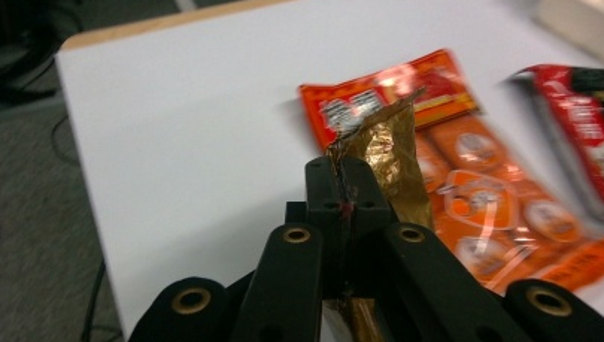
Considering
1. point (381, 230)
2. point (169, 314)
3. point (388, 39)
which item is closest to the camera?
point (169, 314)

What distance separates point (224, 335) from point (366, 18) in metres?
0.45

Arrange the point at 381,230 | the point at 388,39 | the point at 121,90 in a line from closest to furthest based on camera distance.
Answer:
1. the point at 381,230
2. the point at 121,90
3. the point at 388,39

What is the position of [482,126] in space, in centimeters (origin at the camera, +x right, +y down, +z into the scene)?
(17.1, -4.3, 30.5)

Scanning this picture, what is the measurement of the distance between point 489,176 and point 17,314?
1040 mm

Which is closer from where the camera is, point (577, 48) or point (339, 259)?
point (339, 259)

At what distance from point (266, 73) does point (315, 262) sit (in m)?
0.32

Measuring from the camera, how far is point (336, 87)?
1.082 ft

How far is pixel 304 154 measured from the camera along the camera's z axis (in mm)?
295

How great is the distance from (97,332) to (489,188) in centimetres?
89.6

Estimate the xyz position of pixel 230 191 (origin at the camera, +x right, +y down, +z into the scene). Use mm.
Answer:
(-59, 17, 268)

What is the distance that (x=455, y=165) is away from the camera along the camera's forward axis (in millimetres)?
276

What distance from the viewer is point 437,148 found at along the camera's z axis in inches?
11.27

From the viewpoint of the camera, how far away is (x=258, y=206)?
0.26m

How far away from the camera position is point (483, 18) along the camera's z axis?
45.2 cm

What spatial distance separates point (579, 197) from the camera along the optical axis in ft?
0.96

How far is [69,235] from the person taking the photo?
0.89 m

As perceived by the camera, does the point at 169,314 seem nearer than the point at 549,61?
Yes

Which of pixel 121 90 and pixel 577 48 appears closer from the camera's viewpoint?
pixel 121 90

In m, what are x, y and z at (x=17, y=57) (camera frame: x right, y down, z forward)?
(-1.058, -0.421, 1.206)

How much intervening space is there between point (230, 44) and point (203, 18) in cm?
6.8

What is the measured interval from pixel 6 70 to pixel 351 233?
1.56 m

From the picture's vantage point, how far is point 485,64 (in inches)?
15.48
